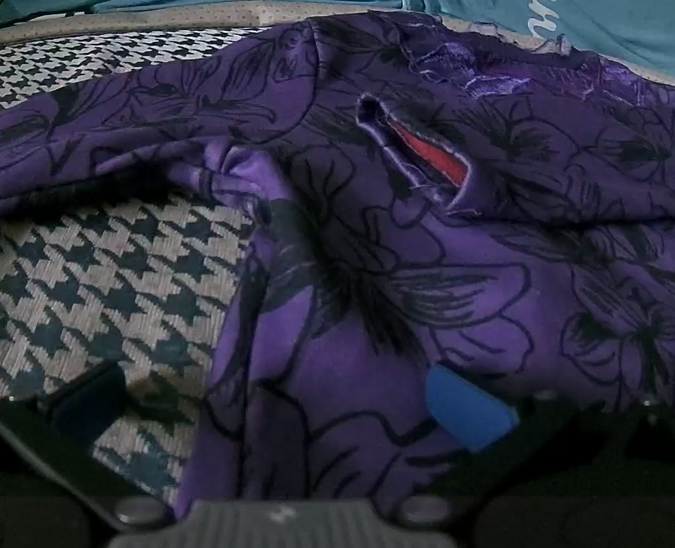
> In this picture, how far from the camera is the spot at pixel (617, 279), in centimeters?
19.4 cm or so.
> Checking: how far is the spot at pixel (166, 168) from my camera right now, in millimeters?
About 200 mm.
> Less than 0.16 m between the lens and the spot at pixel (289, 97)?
No
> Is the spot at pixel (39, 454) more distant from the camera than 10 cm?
No
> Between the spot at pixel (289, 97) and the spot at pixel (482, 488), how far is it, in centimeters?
Roughly 24.3 cm.
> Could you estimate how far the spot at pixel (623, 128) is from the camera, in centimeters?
It's roughly 28.2 cm from the lens.
